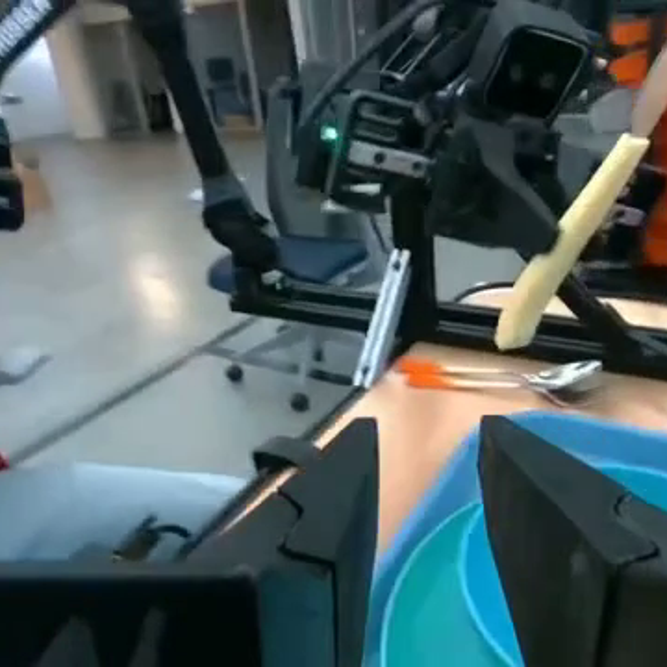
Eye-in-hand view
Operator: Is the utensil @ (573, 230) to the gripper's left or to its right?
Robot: Right.
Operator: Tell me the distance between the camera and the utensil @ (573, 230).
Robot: 10.0 inches.
